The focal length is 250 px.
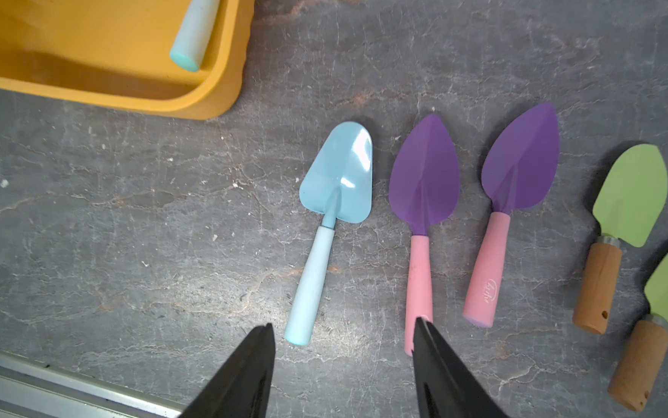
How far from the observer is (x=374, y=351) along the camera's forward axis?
266mm

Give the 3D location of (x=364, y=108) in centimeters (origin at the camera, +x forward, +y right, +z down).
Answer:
(26.9, 3.2, -10.0)

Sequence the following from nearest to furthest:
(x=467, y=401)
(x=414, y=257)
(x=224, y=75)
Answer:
(x=467, y=401) → (x=224, y=75) → (x=414, y=257)

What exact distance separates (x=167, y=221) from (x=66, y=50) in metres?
0.197

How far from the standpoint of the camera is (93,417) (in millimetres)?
269

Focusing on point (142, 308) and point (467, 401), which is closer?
point (467, 401)

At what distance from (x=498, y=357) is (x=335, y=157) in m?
0.256

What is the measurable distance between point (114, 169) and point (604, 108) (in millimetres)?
524

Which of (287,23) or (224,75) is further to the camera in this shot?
(287,23)

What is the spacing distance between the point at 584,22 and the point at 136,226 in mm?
519

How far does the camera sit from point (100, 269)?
0.883ft

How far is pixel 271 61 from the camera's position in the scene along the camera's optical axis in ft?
0.882

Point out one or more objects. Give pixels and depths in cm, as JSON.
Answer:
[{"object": "grey stone-patterned tabletop", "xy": [138, 216], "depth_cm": 26.9}]

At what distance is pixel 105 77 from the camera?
0.267 m

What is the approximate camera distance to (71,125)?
0.270m

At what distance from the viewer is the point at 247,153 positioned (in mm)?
269

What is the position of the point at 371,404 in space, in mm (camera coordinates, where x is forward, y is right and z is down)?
(265, 39, 186)

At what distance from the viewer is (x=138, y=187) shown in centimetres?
26.9
